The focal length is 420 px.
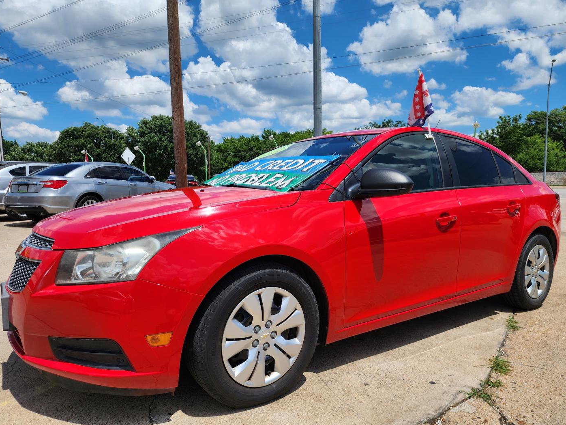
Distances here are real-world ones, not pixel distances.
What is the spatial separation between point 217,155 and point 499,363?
6211 centimetres

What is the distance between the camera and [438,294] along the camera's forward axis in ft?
9.90

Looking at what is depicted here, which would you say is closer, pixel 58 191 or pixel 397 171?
pixel 397 171

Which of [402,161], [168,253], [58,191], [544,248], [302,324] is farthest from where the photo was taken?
[58,191]

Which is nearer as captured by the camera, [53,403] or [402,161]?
[53,403]

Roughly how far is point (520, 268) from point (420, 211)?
142cm

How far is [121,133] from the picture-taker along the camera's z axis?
6155 cm

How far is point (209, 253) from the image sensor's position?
2030 millimetres

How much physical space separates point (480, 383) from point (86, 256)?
2.28 m

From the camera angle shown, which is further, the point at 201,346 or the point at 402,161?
the point at 402,161

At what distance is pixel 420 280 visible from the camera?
287 cm

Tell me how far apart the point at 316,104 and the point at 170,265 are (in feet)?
28.6

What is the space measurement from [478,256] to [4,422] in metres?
3.14

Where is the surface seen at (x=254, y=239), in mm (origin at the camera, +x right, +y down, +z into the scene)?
(-143, 138, 2152)

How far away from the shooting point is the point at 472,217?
3.12 m

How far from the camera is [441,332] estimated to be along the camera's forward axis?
11.0ft

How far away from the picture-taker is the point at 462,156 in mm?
3394

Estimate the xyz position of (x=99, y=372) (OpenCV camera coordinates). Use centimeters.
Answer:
(-84, 74, 195)

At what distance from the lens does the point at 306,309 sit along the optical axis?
2338 mm

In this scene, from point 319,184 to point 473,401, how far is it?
147 cm

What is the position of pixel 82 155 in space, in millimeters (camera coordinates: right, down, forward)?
(-28128, -7968, 59137)

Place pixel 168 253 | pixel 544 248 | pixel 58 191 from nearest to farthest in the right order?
pixel 168 253 < pixel 544 248 < pixel 58 191

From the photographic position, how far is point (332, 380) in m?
2.57
